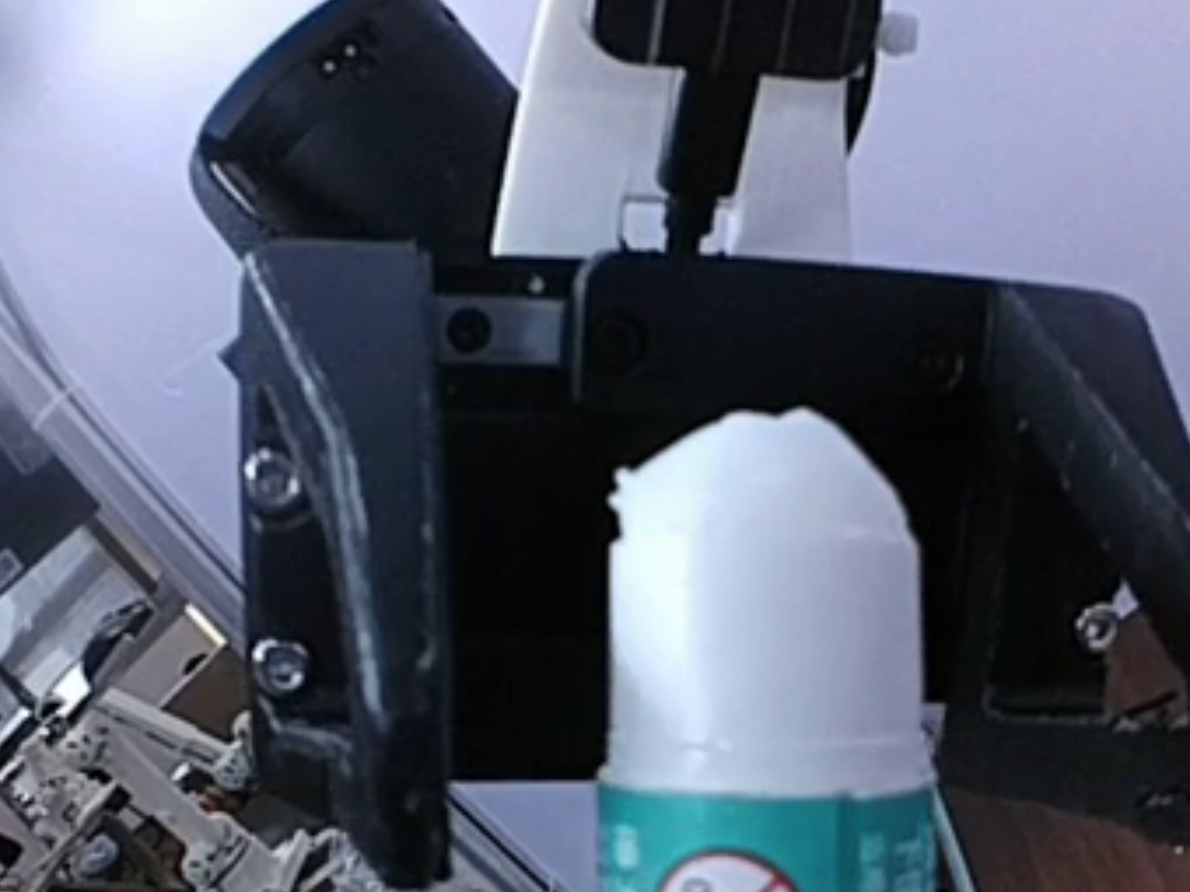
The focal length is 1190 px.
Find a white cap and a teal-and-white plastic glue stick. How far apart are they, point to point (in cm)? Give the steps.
White cap: pixel (768, 554), depth ~ 7.0 cm
Teal-and-white plastic glue stick: pixel (768, 788), depth ~ 6.7 cm
Gap in the image plane ~ 1.3 cm
Depth gap = 7.0 - 6.7 = 0.3 cm
Straight-line distance = sqrt(gap in the image plane**2 + depth gap**2) = sqrt(1.3**2 + 0.3**2) = 1.3 cm
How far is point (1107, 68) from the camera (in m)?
0.647
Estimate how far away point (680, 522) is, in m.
0.072
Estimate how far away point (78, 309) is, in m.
0.656
